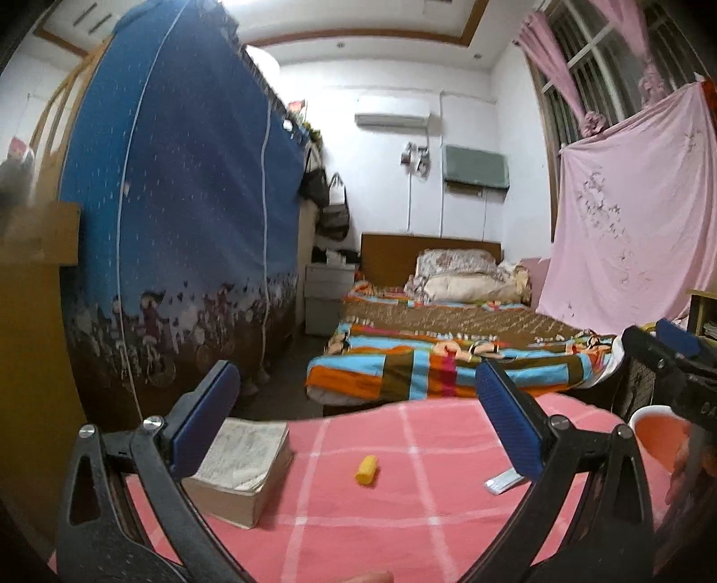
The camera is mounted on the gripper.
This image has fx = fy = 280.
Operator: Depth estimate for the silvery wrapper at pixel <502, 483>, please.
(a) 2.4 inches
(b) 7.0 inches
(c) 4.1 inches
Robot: (b) 7.0 inches
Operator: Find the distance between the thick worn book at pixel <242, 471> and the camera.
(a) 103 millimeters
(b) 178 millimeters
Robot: (b) 178 millimeters
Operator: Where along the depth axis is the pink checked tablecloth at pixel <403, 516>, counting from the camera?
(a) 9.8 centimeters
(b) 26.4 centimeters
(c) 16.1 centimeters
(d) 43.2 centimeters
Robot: (c) 16.1 centimeters
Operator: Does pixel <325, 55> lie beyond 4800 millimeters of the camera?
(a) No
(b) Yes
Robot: (a) No
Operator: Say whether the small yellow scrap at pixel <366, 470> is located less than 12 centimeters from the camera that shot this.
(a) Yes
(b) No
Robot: (b) No
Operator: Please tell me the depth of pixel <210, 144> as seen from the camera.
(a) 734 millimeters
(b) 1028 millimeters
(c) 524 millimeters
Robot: (a) 734 millimeters
